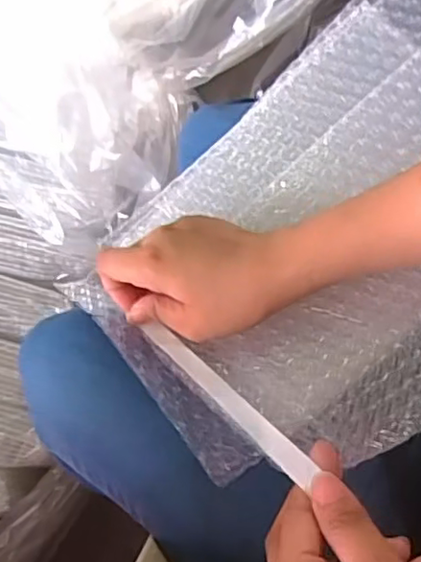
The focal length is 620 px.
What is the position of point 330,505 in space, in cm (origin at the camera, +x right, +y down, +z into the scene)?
(4.9, 9.1, 24.1)

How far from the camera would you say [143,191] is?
0.723 meters

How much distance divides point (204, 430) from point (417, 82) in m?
0.258

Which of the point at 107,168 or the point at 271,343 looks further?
the point at 107,168

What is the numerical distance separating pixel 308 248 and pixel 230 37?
1.336 feet

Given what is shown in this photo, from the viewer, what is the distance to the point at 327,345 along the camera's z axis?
0.367m

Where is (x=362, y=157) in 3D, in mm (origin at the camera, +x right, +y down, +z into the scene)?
(97, -77, 404)

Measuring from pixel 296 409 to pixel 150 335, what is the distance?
0.109 m

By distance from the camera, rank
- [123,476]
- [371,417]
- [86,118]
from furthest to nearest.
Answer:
[86,118] → [123,476] → [371,417]

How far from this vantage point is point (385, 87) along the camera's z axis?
41.7 centimetres

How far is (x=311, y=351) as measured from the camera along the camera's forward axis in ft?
1.205

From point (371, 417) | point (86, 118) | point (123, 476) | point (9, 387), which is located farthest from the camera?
point (9, 387)

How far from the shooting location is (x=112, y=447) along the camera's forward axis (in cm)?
36.8

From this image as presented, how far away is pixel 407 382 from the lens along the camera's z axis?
1.128 ft

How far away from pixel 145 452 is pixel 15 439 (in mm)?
407

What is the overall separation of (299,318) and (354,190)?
0.302 feet

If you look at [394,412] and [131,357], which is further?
[131,357]

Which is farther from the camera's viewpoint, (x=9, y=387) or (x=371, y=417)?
(x=9, y=387)

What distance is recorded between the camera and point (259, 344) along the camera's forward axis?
37.5 cm

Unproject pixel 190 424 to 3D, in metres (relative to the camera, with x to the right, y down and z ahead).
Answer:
(-0.012, 0.085, 0.355)

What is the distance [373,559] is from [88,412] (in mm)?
211

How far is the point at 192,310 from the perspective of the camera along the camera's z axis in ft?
1.194

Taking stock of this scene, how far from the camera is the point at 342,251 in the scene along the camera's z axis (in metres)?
0.340
